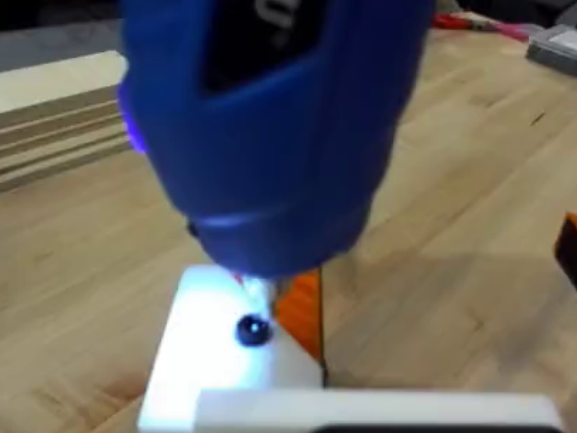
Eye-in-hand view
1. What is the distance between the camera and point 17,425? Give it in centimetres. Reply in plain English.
About 29.3 cm from the camera.
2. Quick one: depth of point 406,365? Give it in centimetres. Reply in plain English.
Somewhere near 33.9 cm.
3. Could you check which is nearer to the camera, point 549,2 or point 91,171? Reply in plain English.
point 91,171
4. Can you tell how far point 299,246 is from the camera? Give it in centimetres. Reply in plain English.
Depth: 11.4 cm.
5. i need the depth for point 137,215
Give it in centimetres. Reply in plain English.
Approximately 43.8 cm.
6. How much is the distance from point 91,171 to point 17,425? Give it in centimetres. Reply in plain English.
Somewhere around 24.6 cm.
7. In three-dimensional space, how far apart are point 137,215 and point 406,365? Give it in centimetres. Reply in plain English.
Best guess: 24.7 cm.
